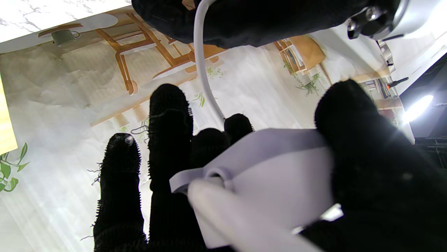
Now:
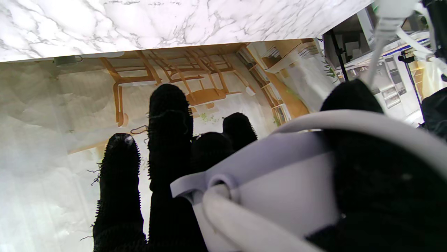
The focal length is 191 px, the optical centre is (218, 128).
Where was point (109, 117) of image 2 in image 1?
[119, 86]
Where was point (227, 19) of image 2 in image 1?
out of view
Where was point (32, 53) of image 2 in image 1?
[29, 26]
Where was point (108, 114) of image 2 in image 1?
[117, 84]
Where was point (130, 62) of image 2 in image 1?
[126, 28]
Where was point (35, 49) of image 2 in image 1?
[31, 20]
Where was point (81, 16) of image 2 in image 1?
out of view
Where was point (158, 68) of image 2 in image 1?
[154, 30]
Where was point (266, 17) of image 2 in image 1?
out of view
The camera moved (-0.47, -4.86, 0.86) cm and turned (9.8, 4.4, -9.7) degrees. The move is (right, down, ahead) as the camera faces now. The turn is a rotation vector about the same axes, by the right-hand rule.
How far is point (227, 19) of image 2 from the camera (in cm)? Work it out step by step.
Same point in image 1: out of view, so can't triangulate
Estimated depth ≈ 43.0 cm
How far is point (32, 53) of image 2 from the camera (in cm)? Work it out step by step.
Same point in image 1: (29, 26)
Lens distortion: too large to triangulate
Estimated depth ≈ 32.4 cm
